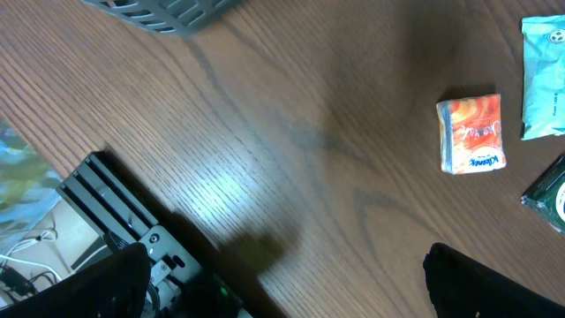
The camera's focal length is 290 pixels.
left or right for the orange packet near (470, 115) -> Right
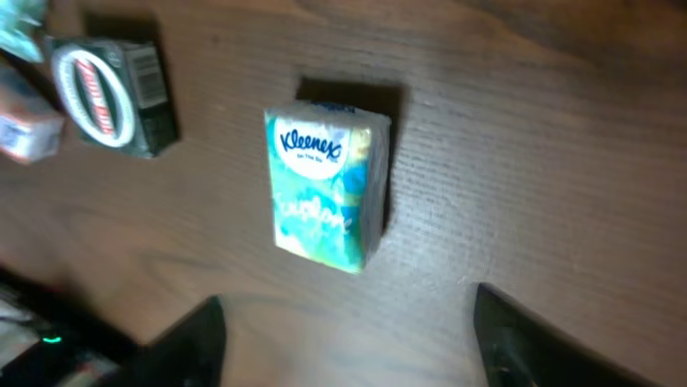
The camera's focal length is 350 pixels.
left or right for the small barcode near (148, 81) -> Left
